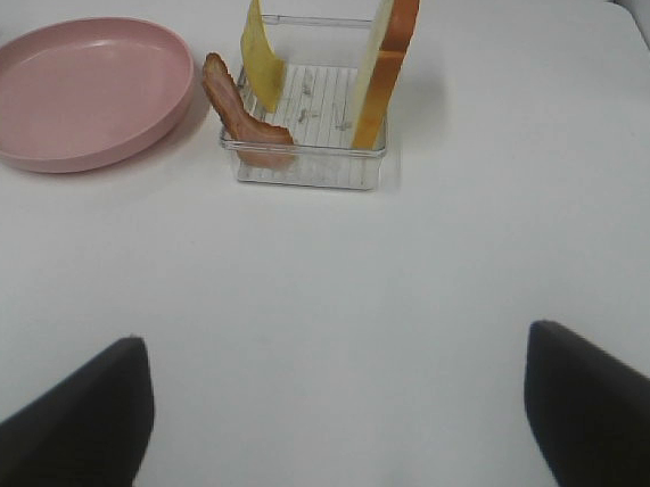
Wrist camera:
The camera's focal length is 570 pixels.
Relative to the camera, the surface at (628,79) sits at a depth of 574 mm.
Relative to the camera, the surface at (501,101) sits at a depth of 552 mm.
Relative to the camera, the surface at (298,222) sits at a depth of 458 mm.
